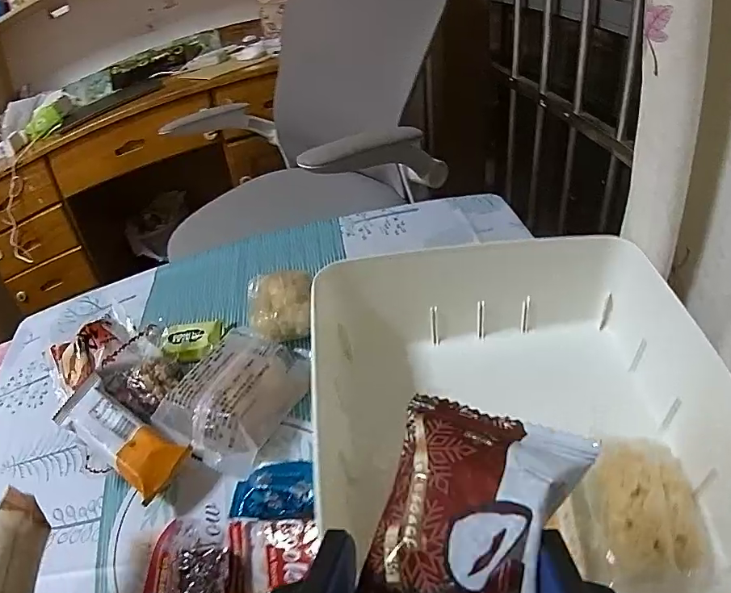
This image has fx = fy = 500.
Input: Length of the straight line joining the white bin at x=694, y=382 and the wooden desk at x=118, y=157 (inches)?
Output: 53.9 inches
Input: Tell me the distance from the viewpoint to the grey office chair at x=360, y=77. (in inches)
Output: 36.8 inches
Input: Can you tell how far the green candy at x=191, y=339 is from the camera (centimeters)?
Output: 43.6 centimeters
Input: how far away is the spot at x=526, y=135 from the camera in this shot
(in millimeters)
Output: 877 millimeters
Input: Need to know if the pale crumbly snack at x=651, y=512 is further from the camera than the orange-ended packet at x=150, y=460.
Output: no
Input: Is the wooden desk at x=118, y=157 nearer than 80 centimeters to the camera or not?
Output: no
